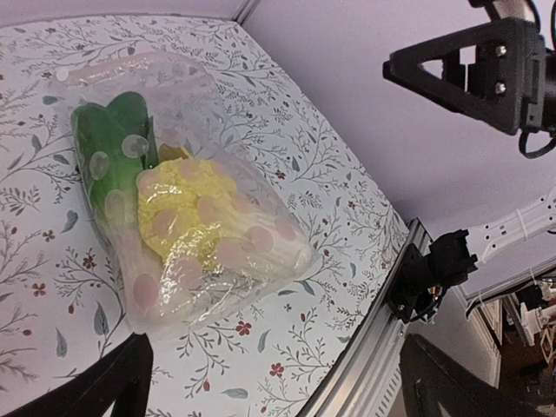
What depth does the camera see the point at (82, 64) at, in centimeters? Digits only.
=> 34.7
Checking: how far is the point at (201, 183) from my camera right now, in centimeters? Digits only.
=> 25.8
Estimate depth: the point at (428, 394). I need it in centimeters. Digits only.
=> 7.4
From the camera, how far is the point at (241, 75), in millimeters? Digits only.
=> 564
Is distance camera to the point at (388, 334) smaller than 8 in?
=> no
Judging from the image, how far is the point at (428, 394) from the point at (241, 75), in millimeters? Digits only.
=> 601
